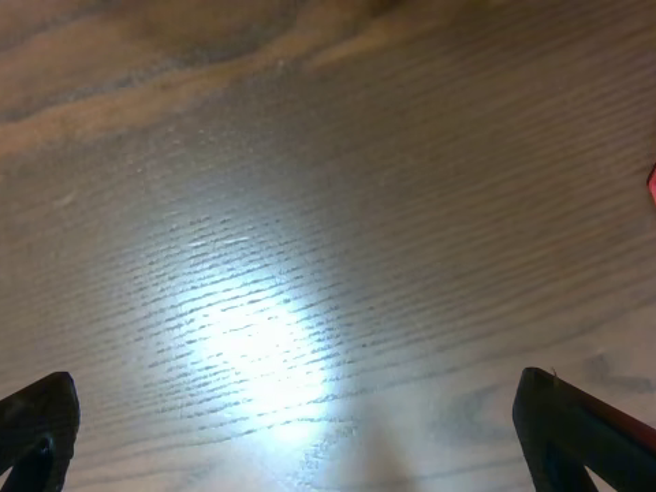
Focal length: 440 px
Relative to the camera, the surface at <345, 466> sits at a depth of 25.4 centimeters.
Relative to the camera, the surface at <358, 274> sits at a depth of 21.4 centimeters.
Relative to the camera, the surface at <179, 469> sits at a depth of 24.4 centimeters.
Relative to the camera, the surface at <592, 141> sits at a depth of 20.4 centimeters.
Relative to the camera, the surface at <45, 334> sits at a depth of 20.9 centimeters.
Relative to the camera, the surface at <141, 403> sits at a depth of 22.7 centimeters.
